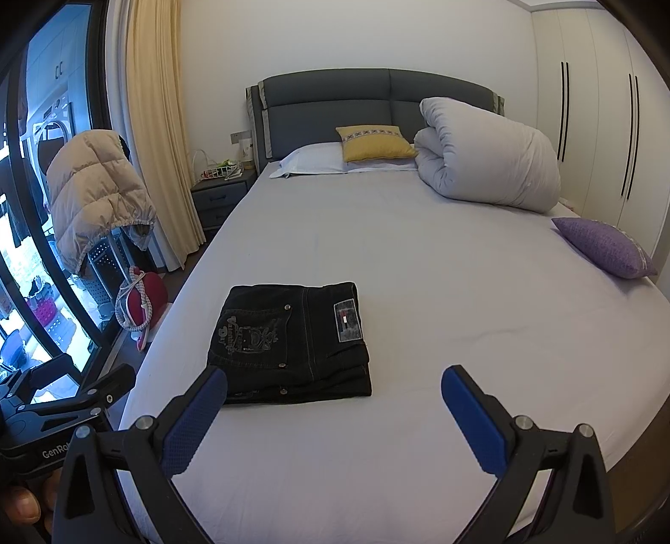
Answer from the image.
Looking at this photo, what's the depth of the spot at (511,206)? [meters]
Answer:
0.976
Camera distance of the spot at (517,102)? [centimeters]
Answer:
172.0
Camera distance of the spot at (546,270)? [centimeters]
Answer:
57.5
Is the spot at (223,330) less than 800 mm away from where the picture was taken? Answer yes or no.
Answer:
Yes.
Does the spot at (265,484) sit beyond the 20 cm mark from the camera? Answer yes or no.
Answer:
Yes.
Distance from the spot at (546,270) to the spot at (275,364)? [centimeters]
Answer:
73.6
